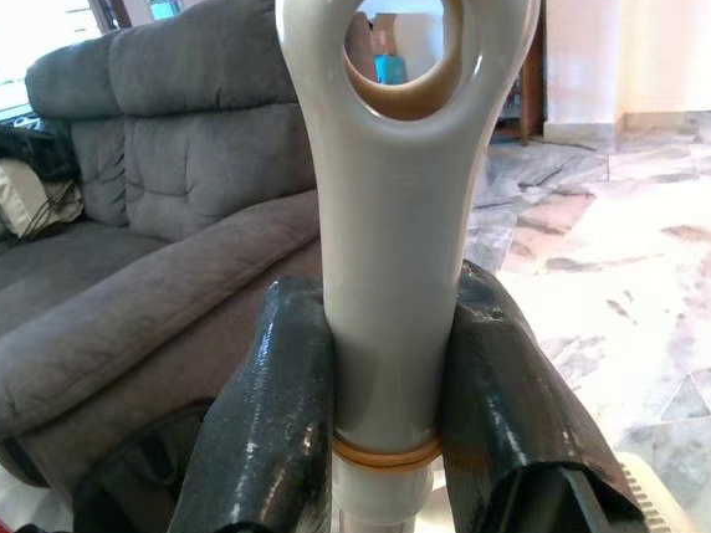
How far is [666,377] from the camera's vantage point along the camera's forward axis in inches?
43.86

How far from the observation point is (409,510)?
10.3cm

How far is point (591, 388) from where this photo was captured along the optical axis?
1.13 m

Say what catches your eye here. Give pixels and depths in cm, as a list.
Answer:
- broom handle (393, 287): 7.0 cm

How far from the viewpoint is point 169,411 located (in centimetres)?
81.4

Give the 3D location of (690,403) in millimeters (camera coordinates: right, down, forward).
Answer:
(684, 280, 1041)

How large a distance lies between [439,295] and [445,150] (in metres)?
0.02

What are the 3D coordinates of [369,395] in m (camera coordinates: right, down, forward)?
(0.002, 0.021, 0.081)

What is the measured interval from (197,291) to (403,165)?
0.81 meters

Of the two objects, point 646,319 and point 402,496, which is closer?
point 402,496

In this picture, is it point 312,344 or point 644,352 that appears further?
point 644,352

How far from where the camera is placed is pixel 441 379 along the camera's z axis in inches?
3.25

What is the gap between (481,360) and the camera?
7.2 cm

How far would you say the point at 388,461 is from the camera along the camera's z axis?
0.289ft

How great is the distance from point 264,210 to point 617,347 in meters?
0.90

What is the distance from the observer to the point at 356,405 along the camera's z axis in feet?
0.27

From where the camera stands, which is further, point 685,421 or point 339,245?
point 685,421

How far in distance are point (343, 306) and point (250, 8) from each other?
976 mm
